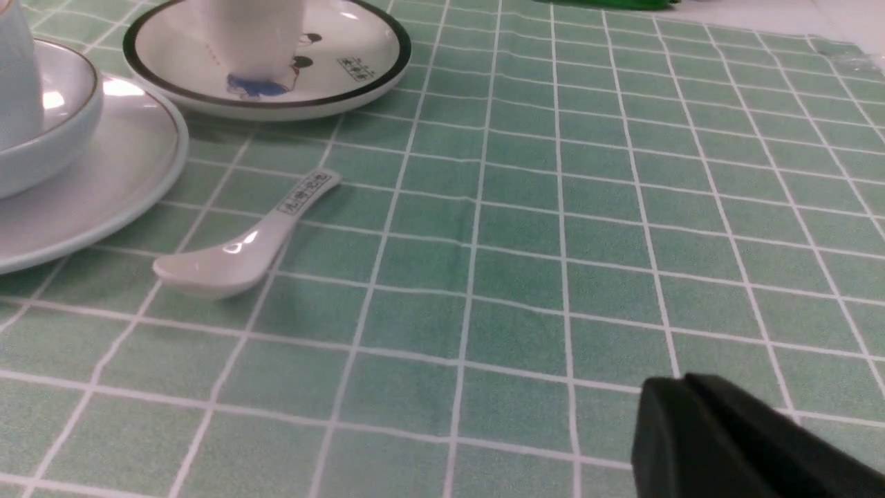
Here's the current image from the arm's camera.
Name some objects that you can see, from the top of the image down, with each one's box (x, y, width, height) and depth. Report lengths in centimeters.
1. white plate: [123, 0, 288, 121], 46.9 cm
2. white cup: [189, 0, 118, 82], 39.8 cm
3. white cup: [0, 0, 44, 150], 30.0 cm
4. white bowl: [0, 39, 103, 160], 32.8 cm
5. white plate: [0, 77, 189, 197], 34.4 cm
6. white spoon: [153, 169, 188, 130], 28.8 cm

